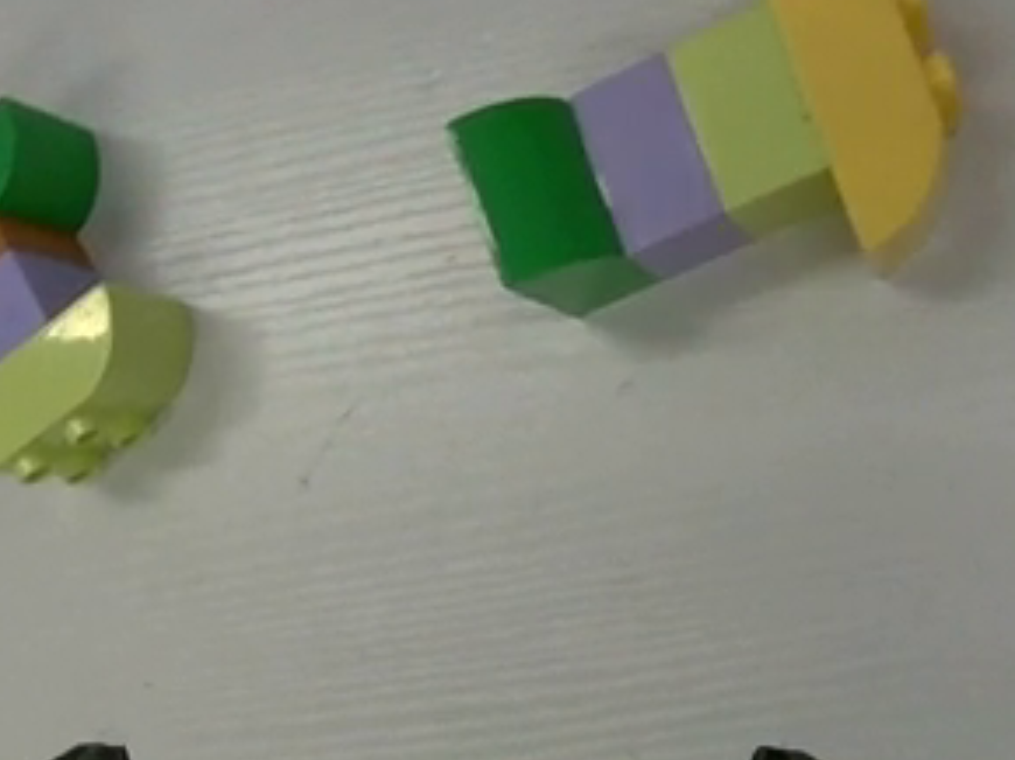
What's the range from the camera to the green brick at (558, 246) (inches)? Answer: 9.5 in
I'm wondering whether the green brick at (558, 246) is less wide than 0.4 in. Answer: no
The lime-and-green brick at (29, 166) — depth (inches)? Answer: 11.7 in
